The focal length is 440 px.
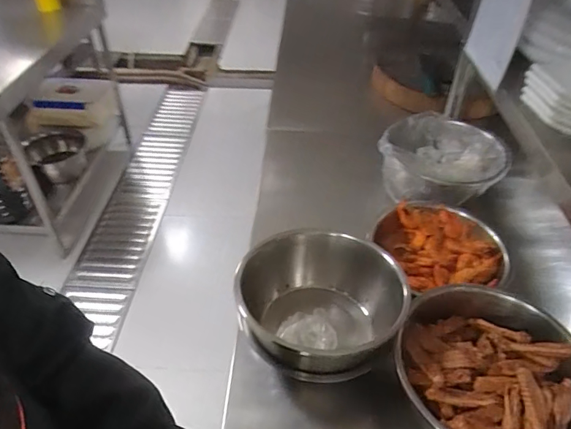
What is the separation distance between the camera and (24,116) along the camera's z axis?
2104 mm

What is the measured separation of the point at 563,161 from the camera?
0.766 metres

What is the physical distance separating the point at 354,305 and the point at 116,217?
1643mm

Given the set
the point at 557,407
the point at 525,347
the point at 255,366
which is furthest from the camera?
the point at 255,366

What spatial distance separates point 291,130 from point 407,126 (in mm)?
365

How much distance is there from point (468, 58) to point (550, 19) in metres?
0.213

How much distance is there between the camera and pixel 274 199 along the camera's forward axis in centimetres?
133.5

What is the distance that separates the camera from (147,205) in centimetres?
220.5

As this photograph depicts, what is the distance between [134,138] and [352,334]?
213.6 cm

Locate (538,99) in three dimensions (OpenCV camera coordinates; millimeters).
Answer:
(442, -200, 766)

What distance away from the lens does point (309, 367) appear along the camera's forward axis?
643 mm

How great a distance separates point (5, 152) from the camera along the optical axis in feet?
5.239

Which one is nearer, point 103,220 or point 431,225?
point 431,225

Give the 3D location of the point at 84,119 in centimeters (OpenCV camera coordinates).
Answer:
(-96.9, -46.0, 212.2)

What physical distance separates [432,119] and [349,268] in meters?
0.488

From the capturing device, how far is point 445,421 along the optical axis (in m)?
0.584

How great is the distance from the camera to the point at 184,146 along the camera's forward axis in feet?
8.932

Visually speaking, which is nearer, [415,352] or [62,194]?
[415,352]

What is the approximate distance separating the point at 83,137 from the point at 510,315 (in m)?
2.009

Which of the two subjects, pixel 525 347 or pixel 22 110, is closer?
pixel 525 347

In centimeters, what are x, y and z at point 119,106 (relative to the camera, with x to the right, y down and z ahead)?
(-95.4, -61.7, 252.0)

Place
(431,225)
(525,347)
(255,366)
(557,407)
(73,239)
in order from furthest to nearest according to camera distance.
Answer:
(73,239)
(431,225)
(255,366)
(525,347)
(557,407)

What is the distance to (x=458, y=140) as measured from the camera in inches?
41.25
